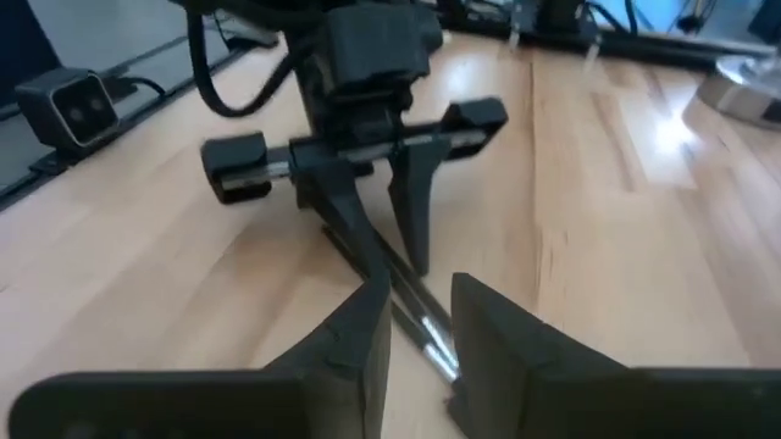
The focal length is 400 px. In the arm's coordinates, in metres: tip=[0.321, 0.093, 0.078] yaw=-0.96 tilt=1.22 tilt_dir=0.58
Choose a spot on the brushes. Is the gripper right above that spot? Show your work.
Brushes: pixel (421, 322)
Where the gripper would land: (395, 429)
Offset right in the image: about 0.014 m
Offset up in the image: about 0.053 m
Image right, in the arm's axes = (cos(yaw), sin(yaw)) = (cos(-0.96), sin(-0.96)) = (0.574, -0.819)
Image up, in the arm's axes = (-sin(yaw), cos(yaw)) = (0.819, 0.574)
Move = offset right * image right + offset up * image up = 0.014 * (0.574, -0.819) + 0.053 * (0.819, 0.574) = (0.051, 0.019) m
Goal = tip + move = (0.321, 0.093) + (0.051, 0.019) = (0.372, 0.112) m
Distance to move = sqrt(0.051^2 + 0.019^2) = 0.054 m
Lined up (within 0.02 m)? 0.054 >= 0.02, so no
